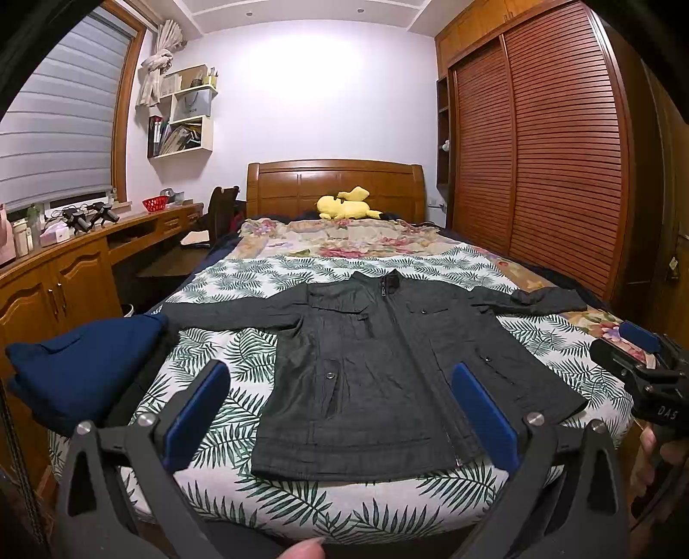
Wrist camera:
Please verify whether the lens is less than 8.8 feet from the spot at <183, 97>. Yep
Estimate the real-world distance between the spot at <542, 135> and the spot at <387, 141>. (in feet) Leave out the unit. 4.7
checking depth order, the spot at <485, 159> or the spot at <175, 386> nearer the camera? spot at <175, 386>
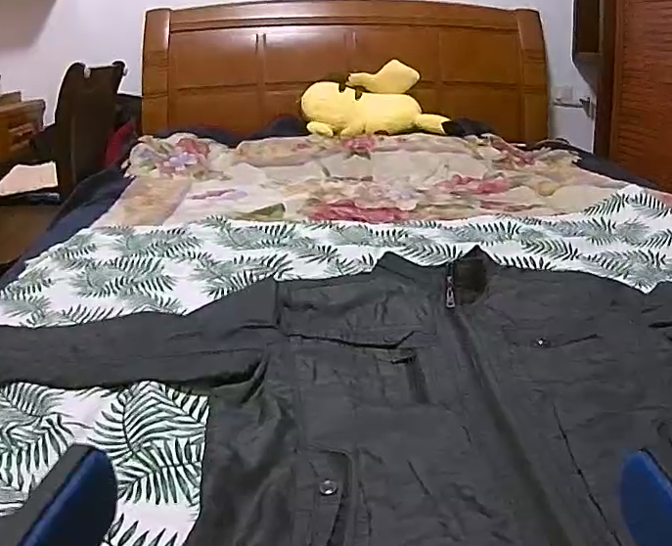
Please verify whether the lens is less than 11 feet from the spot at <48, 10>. Yep
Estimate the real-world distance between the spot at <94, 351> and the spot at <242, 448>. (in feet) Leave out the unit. 0.9
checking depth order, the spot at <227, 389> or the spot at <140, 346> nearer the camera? spot at <227, 389>
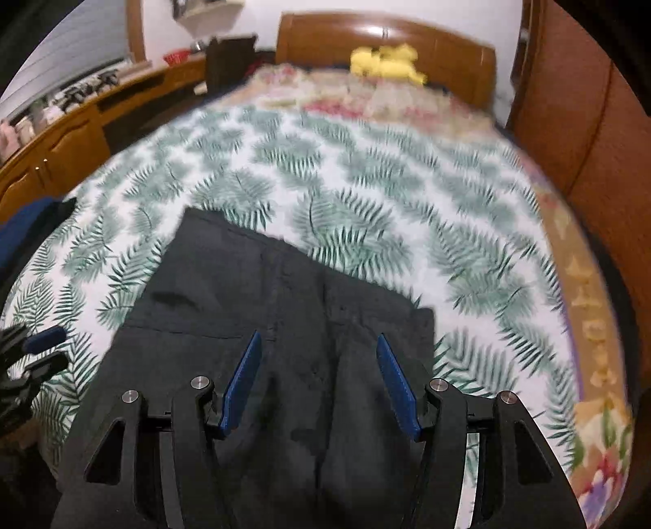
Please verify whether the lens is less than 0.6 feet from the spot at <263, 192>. Nope
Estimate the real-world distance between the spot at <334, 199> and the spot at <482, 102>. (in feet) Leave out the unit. 5.3
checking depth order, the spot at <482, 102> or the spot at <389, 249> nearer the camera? spot at <389, 249>
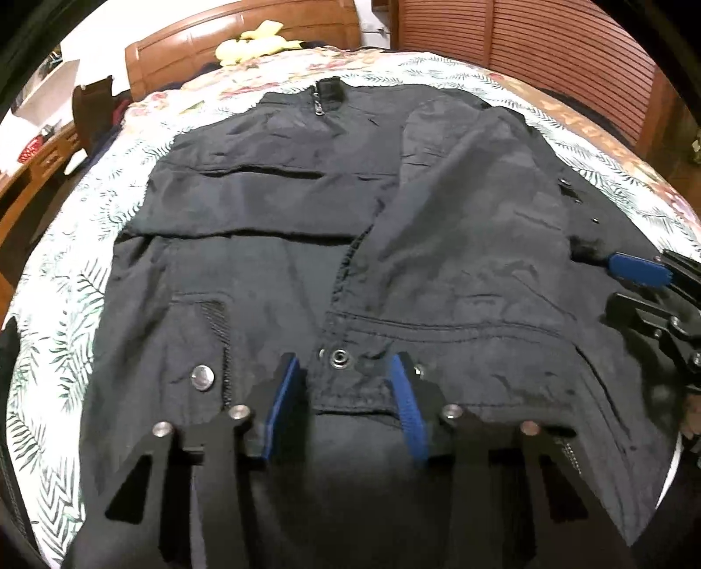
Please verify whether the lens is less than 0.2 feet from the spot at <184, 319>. Nope
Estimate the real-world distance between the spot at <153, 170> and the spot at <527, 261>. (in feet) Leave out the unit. 1.3
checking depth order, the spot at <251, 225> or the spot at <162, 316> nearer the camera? spot at <162, 316>
